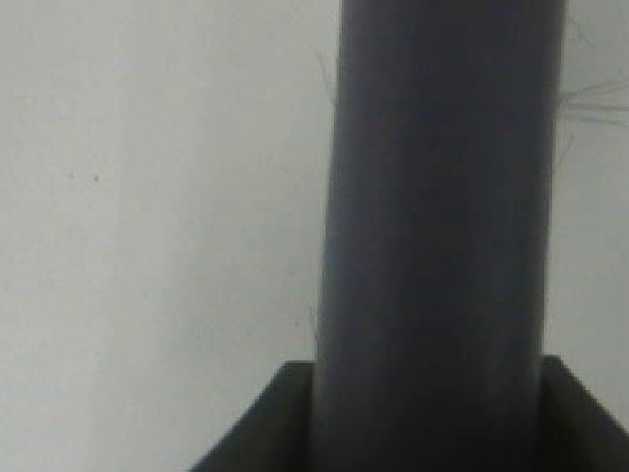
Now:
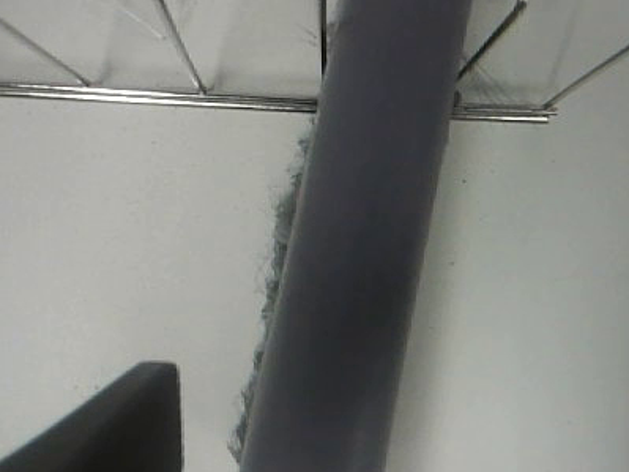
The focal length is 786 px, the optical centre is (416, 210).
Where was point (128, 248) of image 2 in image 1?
[151, 10]
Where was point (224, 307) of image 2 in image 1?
[262, 100]
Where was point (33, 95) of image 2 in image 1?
out of view
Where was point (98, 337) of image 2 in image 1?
[103, 114]
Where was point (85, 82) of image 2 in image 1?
out of view
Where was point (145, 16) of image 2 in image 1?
out of view
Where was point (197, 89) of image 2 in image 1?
out of view
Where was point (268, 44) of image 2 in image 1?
out of view
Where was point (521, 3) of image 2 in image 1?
out of view
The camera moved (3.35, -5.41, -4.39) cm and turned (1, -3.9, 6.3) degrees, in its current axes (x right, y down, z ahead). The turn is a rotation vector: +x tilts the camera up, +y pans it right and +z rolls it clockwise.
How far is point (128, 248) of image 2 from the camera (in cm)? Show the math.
Match in image 1: (151, 10)
Lens distortion: small
Corrected for the turn = (151, 10) rotated by (-1, 3.9, -6.3) degrees = (191, 55)
Parallax in y = 55 - 248 = -193 px
Pixels from centre = 55 - 210 = -155 px
Depth = (focal length × move down - pixels from centre × move ahead) / parallax = (786 × (-5.41) - (-155) × (-4.39)) / (-193) = (-4252.26 - 680.45) / (-193) = -4932.71 / (-193) = 25.6 cm
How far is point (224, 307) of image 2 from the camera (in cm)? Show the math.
Match in image 1: (262, 100)
Lens distortion: small
Corrected for the turn = (262, 100) rotated by (-1, 3.9, -6.3) degrees = (307, 129)
Parallax in y = 129 - 307 = -178 px
Pixels from centre = 129 - 210 = -81 px
Depth = (focal length × move down - pixels from centre × move ahead) / parallax = (786 × (-5.41) - (-81) × (-4.39)) / (-178) = (-4252.26 - 355.59) / (-178) = -4607.85 / (-178) = 25.9 cm
